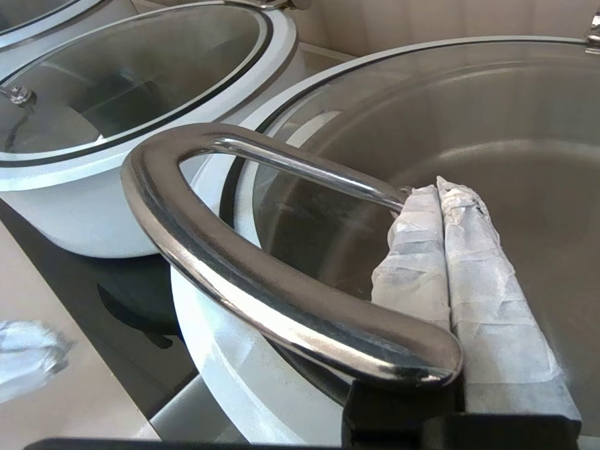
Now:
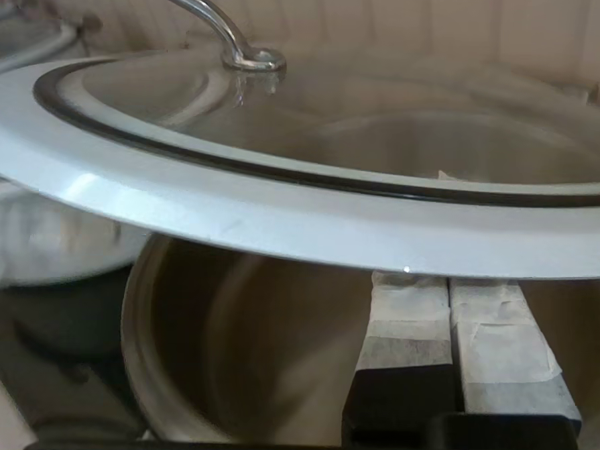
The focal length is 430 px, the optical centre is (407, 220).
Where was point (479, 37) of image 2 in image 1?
out of view
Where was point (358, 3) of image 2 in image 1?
out of view
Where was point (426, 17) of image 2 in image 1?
out of view
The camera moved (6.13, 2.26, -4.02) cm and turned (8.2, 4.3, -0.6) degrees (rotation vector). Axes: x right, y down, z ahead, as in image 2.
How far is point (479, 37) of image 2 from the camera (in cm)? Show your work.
In image 1: out of view, so can't triangulate
Depth ≈ 40.4 cm
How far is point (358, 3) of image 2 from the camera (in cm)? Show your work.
In image 1: out of view, so can't triangulate
Depth ≈ 47.0 cm
